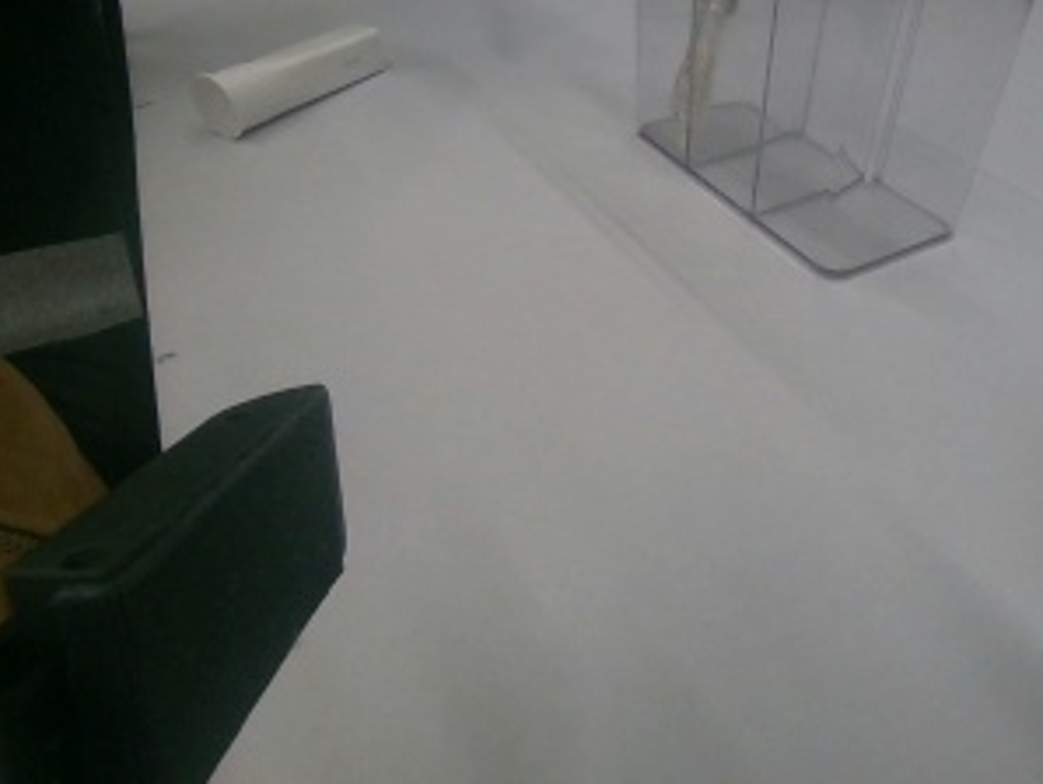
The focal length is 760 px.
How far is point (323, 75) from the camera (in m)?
0.345
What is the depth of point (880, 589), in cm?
16.3
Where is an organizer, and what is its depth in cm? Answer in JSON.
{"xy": [827, 50], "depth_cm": 20.7}
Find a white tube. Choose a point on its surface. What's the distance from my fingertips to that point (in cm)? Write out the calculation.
Where the fingertips would meet: at (672, 407), depth: about 11.2 cm
White tube: at (253, 92), depth: about 31.6 cm
Forward = object depth - fingertip depth = 31.6 - 11.2 = 20.4 cm
Right of the fingertips: about -15.8 cm
Down from the fingertips: about -11.9 cm
Total distance = sqrt(forward^2 + right^2 + down^2) = sqrt(20.4^2 + (-15.8)^2 + (-11.9)^2) = 28.4 cm
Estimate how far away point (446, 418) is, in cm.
20.1
